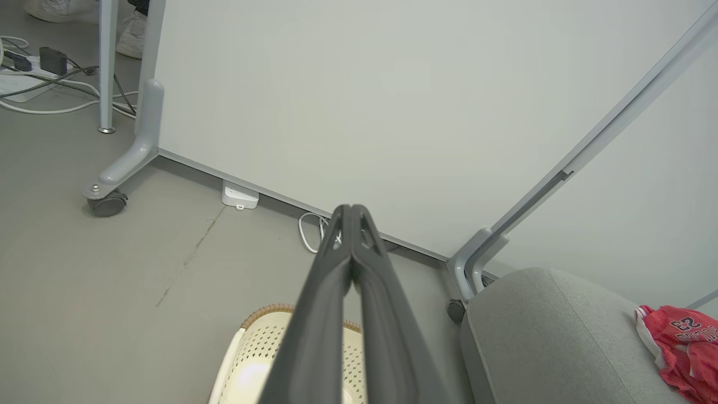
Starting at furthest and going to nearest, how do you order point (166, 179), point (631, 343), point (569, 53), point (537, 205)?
point (537, 205), point (166, 179), point (569, 53), point (631, 343)

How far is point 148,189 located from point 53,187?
174 mm

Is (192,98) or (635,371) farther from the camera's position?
(192,98)

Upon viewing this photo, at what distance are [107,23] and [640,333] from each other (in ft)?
4.215

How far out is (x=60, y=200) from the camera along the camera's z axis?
53.6 cm

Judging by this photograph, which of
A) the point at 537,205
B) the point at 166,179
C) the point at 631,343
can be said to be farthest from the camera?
the point at 537,205

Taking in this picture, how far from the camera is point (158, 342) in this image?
1.463ft

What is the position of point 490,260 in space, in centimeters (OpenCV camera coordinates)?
(46.0, 23.3, 94.0)

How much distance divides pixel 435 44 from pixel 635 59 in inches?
17.64

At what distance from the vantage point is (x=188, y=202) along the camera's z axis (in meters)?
0.689

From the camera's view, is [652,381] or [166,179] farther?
[166,179]

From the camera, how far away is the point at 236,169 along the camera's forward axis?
0.706 metres

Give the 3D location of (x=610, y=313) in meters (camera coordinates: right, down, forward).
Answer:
(0.488, 0.232, 0.503)

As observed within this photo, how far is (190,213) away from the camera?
0.668 metres

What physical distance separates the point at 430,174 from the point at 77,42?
1.342 meters

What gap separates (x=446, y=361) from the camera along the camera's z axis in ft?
2.252

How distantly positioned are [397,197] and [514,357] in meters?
0.440

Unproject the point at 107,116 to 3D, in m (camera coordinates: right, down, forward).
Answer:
(-0.678, -0.209, 0.718)

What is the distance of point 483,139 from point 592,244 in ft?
1.995

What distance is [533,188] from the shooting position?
0.757m

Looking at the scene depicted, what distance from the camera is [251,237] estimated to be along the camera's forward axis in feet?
2.303

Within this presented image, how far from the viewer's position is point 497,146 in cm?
67.9

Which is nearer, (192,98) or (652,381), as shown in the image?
(652,381)
